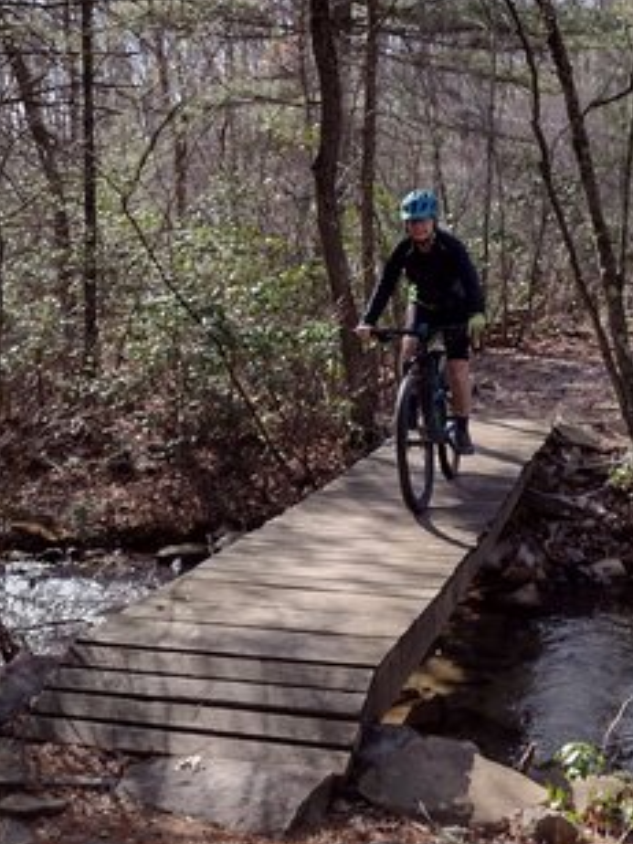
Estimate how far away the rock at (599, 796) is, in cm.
485.5
